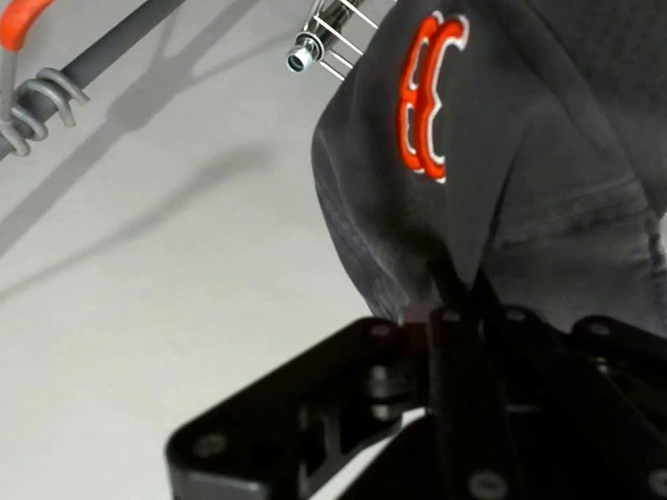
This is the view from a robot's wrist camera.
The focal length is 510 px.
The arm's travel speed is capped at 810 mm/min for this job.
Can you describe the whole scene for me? A black gripper is pinching a dark grey fabric item that has an orange-red and white embroidered logo. Behind it is a plain pale surface with shadows falling across it. A grey rod with coiled wire and an orange-tipped piece is at the upper left, and some metal wire parts are near the top.
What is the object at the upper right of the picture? It looks like a dark grey cap with a raised orange-red and white logo.
How much greater is the camera distance to the surface at column 390, row 192 than to the dark baseball cap at column 578, row 244, in cm? 3.2 cm
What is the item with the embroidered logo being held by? It is held between the jaws of the black gripper.
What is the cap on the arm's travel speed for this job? The arm's travel speed is capped at 810 mm/min.
Depth reading at the surface at column 83, row 263, in cm? 64.7 cm
Which is nearer to us in this shot, the surface at column 56, row 139 or the surface at column 442, row 251? the surface at column 442, row 251
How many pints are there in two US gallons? There are 16 US pints in two US gallons.
